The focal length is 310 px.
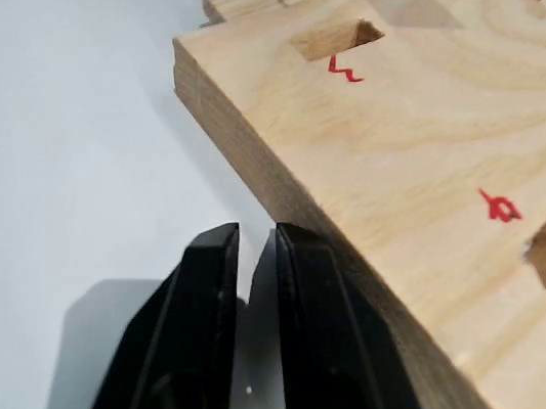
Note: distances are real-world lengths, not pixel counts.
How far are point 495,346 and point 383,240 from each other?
0.033m

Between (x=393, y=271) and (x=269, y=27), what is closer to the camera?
(x=393, y=271)

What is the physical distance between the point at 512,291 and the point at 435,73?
0.264 feet

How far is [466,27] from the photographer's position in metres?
0.137

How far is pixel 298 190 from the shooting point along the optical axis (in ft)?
0.296

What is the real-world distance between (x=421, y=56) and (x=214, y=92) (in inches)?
3.16

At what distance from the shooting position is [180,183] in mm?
116

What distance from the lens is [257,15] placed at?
12.9 cm

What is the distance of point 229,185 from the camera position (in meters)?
0.119

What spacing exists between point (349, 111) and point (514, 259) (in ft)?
0.203

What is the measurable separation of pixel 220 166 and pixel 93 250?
5.4 cm

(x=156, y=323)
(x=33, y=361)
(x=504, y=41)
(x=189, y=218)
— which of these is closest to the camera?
(x=156, y=323)

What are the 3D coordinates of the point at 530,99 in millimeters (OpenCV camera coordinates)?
(91, -37, 116)

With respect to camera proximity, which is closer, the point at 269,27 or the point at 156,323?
the point at 156,323

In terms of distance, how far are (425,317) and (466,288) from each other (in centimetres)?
1.4

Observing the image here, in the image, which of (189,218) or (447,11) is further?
(447,11)

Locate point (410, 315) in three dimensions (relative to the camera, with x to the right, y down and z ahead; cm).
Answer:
(3.2, 2.6, 7.4)

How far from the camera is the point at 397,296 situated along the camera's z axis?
0.246 feet

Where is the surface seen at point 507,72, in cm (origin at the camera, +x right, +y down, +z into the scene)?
(8.8, -5.0, 12.3)

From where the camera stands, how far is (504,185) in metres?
0.095

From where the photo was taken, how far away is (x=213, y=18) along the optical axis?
140mm

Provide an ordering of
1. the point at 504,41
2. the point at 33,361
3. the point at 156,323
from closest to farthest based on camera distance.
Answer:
the point at 156,323 < the point at 33,361 < the point at 504,41

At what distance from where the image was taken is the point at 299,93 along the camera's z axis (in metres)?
0.107
